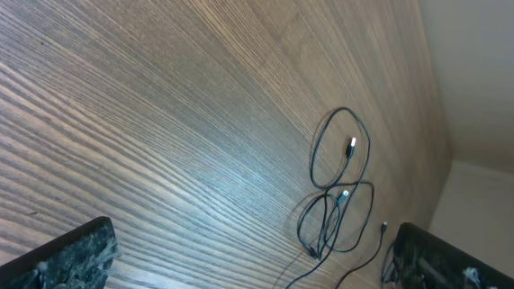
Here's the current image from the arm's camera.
In order to align with the small plug located at (x=353, y=140), should the arm translate left or right? Answer: right
Give me the range from the camera to the small plug located at (x=353, y=140). Give it in millimeters. Answer: 486 mm
